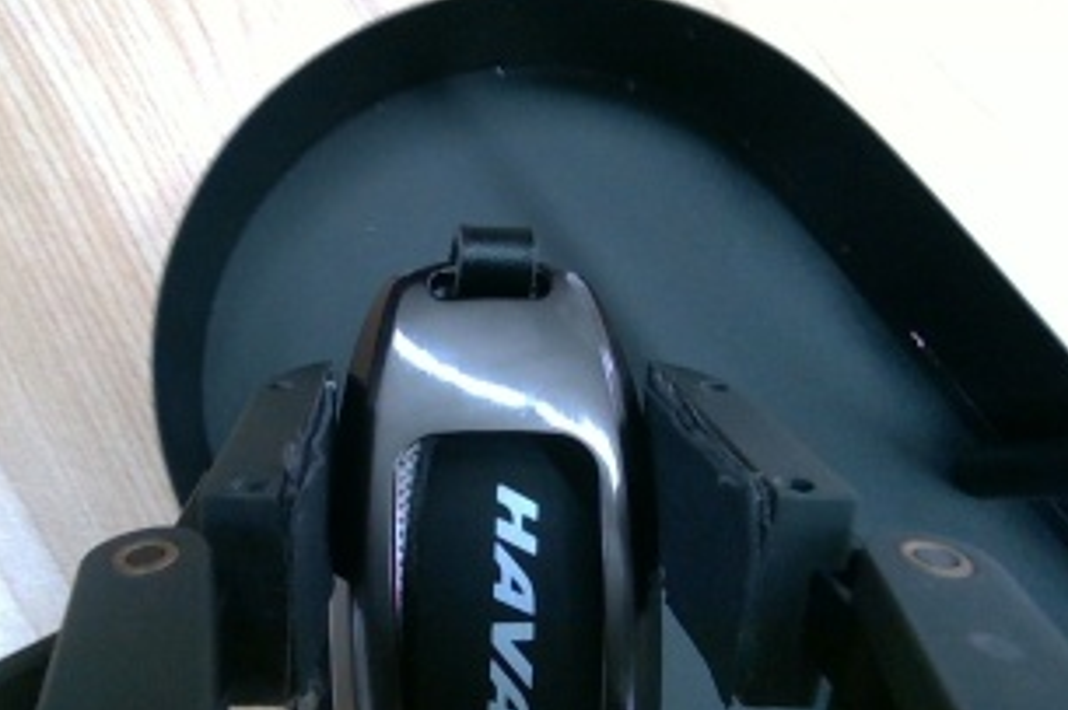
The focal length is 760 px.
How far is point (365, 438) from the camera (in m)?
0.090
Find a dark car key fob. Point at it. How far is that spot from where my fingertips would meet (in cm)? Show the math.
Where the fingertips would meet: at (486, 425), depth ≈ 11.2 cm
Dark car key fob: at (495, 603), depth ≈ 8.5 cm
Forward = object depth - fingertip depth = 8.5 - 11.2 = -2.7 cm
Right of the fingertips ≈ -0.1 cm
Down from the fingertips ≈ 1.8 cm
Total distance = √(forward² + right² + down²) = √((-2.7)² + (-0.1)² + 1.8²) = 3.2 cm
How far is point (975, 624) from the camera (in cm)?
5.7
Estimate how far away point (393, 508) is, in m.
0.086
